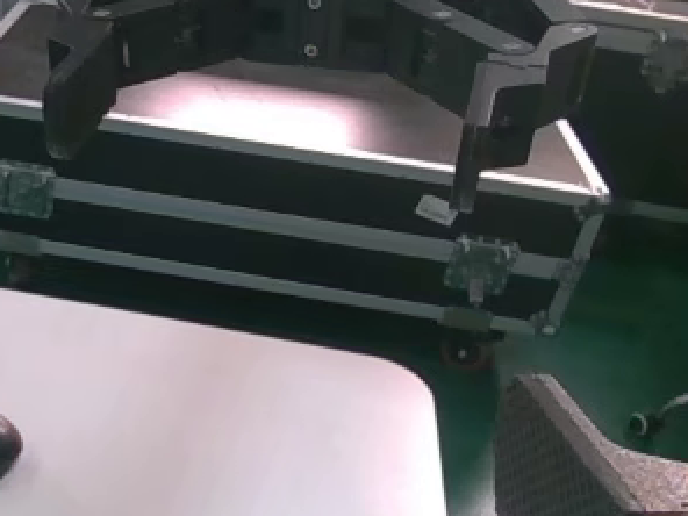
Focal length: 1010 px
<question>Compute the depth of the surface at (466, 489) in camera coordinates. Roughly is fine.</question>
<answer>Roughly 173 centimeters.</answer>
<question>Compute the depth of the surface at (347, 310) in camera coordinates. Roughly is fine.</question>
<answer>Roughly 205 centimeters.</answer>
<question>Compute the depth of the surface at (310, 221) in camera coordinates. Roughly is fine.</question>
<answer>Roughly 185 centimeters.</answer>
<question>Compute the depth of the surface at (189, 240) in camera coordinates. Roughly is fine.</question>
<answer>Roughly 186 centimeters.</answer>
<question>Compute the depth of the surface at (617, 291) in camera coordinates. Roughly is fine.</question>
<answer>Roughly 241 centimeters.</answer>
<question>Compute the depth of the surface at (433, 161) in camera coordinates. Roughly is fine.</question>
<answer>Roughly 182 centimeters.</answer>
